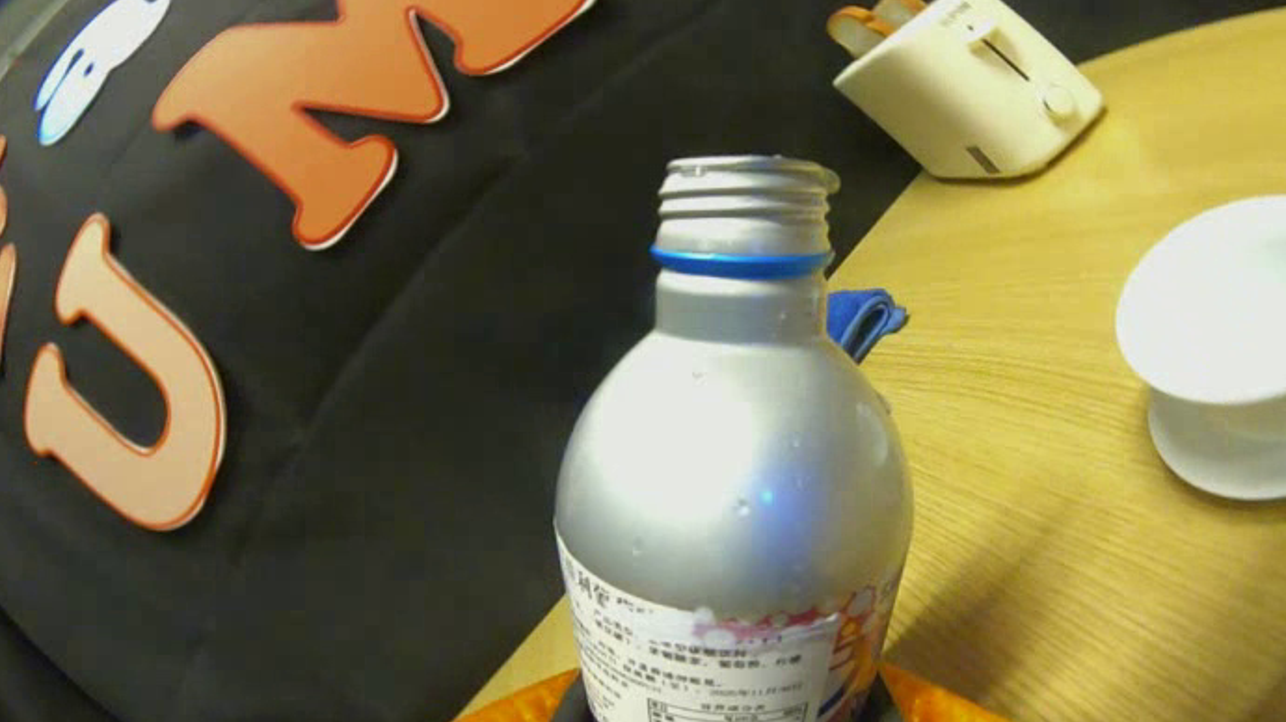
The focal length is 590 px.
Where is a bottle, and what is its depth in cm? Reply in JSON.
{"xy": [734, 484], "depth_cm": 7.8}
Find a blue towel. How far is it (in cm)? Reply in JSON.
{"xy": [866, 317], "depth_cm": 36.9}
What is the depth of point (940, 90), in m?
0.314
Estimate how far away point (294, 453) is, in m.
0.406
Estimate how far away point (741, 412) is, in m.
0.081
